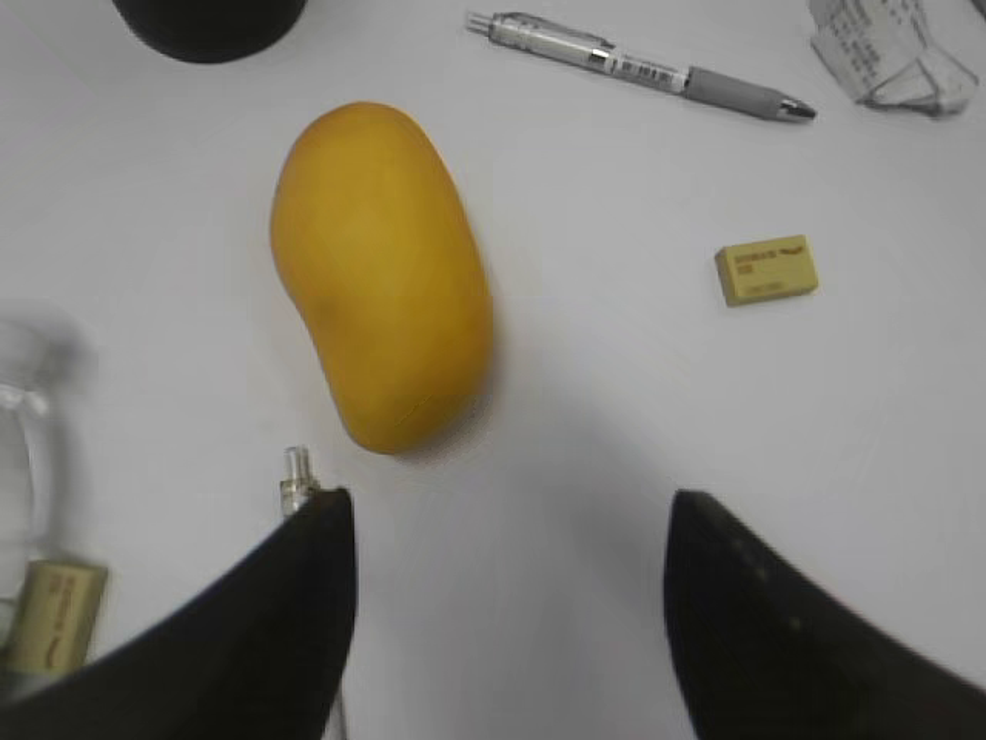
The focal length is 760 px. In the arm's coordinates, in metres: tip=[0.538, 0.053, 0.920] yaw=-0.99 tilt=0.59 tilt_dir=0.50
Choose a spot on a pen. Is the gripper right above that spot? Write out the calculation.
Pen: at (521, 31)
Going straight down, the gripper lands at: (481, 538)
Offset right in the picture: about 0.013 m
Offset up in the picture: about 0.193 m
Picture right, in the arm's axes = (cos(yaw), sin(yaw)) = (cos(-0.99), sin(-0.99)) = (0.549, -0.836)
Picture up, in the arm's axes = (-sin(yaw), cos(yaw)) = (0.836, 0.549)
Move = offset right * picture right + offset up * picture up = 0.013 * (0.549, -0.836) + 0.193 * (0.836, 0.549) = (0.168, 0.095) m
Target = tip + move = (0.538, 0.053) + (0.168, 0.095) = (0.706, 0.148) m
Length of the move = sqrt(0.168^2 + 0.095^2) = 0.193 m
Lined up (within 0.02 m)? 0.193 >= 0.02, so no
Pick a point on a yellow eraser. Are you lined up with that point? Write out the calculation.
Yellow eraser: at (761, 270)
Going straight down, the gripper lands at: (481, 538)
Offset right in the picture: about 0.101 m
Offset up in the picture: about 0.096 m
Picture right, in the arm's axes = (cos(yaw), sin(yaw)) = (cos(-0.99), sin(-0.99)) = (0.549, -0.836)
Picture up, in the arm's axes = (-sin(yaw), cos(yaw)) = (0.836, 0.549)
Move = offset right * picture right + offset up * picture up = 0.101 * (0.549, -0.836) + 0.096 * (0.836, 0.549) = (0.136, -0.032) m
Target = tip + move = (0.538, 0.053) + (0.136, -0.032) = (0.674, 0.021) m
Length of the move = sqrt(0.136^2 + (-0.032)^2) = 0.140 m
Lined up (within 0.02 m)? 0.140 >= 0.02, so no
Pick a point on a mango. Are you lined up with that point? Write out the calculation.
Mango: at (378, 261)
Going straight down, the gripper lands at: (481, 538)
Offset right in the picture: about -0.034 m
Offset up in the picture: about 0.082 m
Picture right, in the arm's axes = (cos(yaw), sin(yaw)) = (cos(-0.99), sin(-0.99)) = (0.549, -0.836)
Picture up, in the arm's axes = (-sin(yaw), cos(yaw)) = (0.836, 0.549)
Move = offset right * picture right + offset up * picture up = -0.034 * (0.549, -0.836) + 0.082 * (0.836, 0.549) = (0.050, 0.073) m
Target = tip + move = (0.538, 0.053) + (0.050, 0.073) = (0.588, 0.126) m
Length of the move = sqrt(0.050^2 + 0.073^2) = 0.088 m
Lined up (within 0.02 m)? 0.088 >= 0.02, so no
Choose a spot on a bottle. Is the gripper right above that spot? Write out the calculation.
Bottle: at (187, 30)
Going straight down, the gripper lands at: (481, 538)
Offset right in the picture: about -0.112 m
Offset up in the picture: about 0.183 m
Picture right, in the arm's axes = (cos(yaw), sin(yaw)) = (cos(-0.99), sin(-0.99)) = (0.549, -0.836)
Picture up, in the arm's axes = (-sin(yaw), cos(yaw)) = (0.836, 0.549)
Move = offset right * picture right + offset up * picture up = -0.112 * (0.549, -0.836) + 0.183 * (0.836, 0.549) = (0.091, 0.194) m
Target = tip + move = (0.538, 0.053) + (0.091, 0.194) = (0.629, 0.247) m
Length of the move = sqrt(0.091^2 + 0.194^2) = 0.214 m
Lined up (within 0.02 m)? 0.214 >= 0.02, so no
